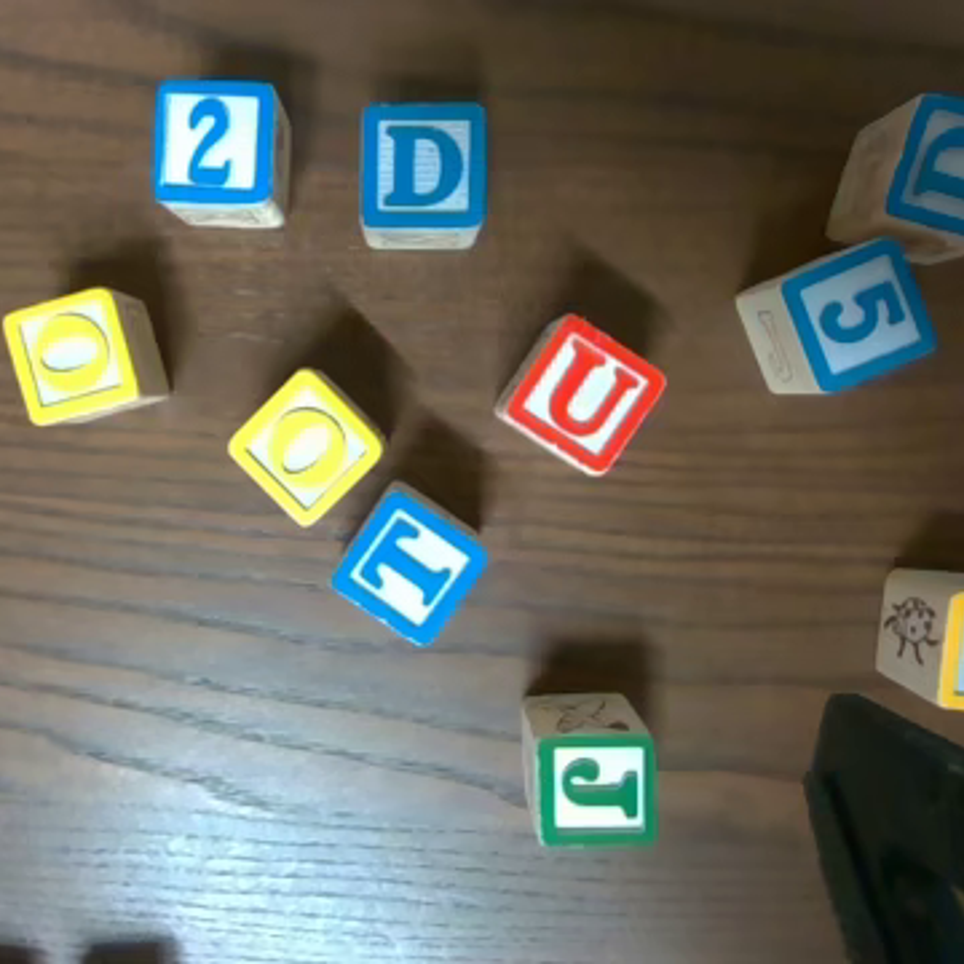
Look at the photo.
Horizontally speaking, is the green-faced cube at pixel (587, 735) between the yellow cube at pixel (306, 445) and the right edge of the image? Answer in JSON.
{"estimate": "yes"}
If a push sent the yellow cube at pixel (306, 445) sliding away from the green-faced cube at pixel (587, 735), which direction would it head from the camera's viewpoint, right or left? Answer in JSON.
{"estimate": "left"}
Would pushing the red-faced cube at pixel (579, 397) toward the gripper mean moving it leftward in the camera's view? Answer in JSON.
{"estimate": "yes"}
